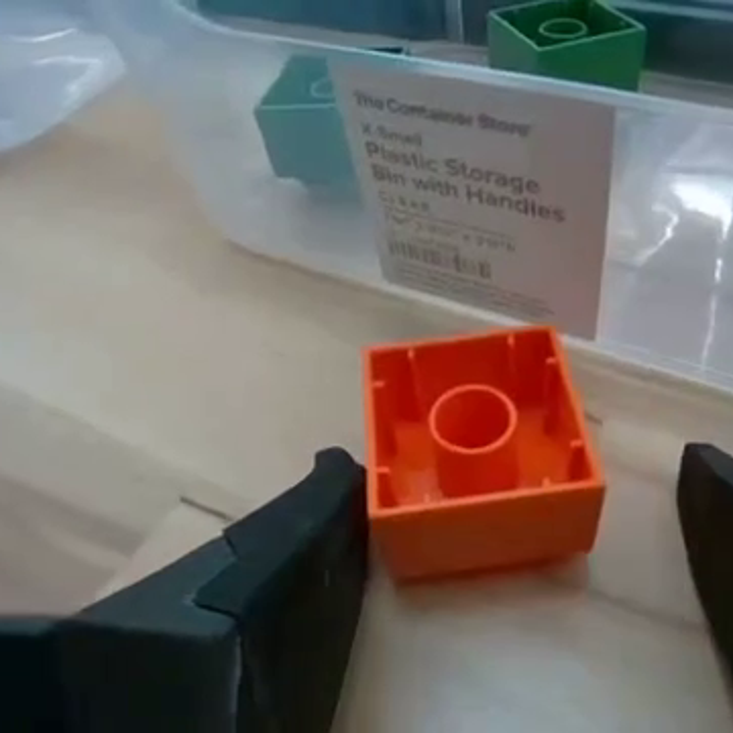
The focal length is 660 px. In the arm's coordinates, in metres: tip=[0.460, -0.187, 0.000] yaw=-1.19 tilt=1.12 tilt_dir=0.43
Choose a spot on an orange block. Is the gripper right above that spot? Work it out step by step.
Orange block: at (481, 453)
Going straight down, the gripper lands at: (526, 482)
Offset right in the picture ~ -0.005 m
Offset up in the picture ~ -0.005 m (measured parallel to the ground, though from here the point appears above the landing spot)
Picture right, in the arm's axes = (cos(yaw), sin(yaw)) = (cos(-1.19), sin(-1.19)) = (0.372, -0.928)
Picture up, in the arm's axes = (-sin(yaw), cos(yaw)) = (0.928, 0.372)
Move = offset right * picture right + offset up * picture up = -0.005 * (0.372, -0.928) + (-0.005) * (0.928, 0.372) = (-0.007, 0.003) m
Target = tip + move = (0.460, -0.187) + (-0.007, 0.003) = (0.453, -0.184) m
Length of the move = sqrt((-0.007)**2 + 0.003**2) = 0.008 m
Lined up (within 0.02 m)? 0.008 < 0.02, so yes
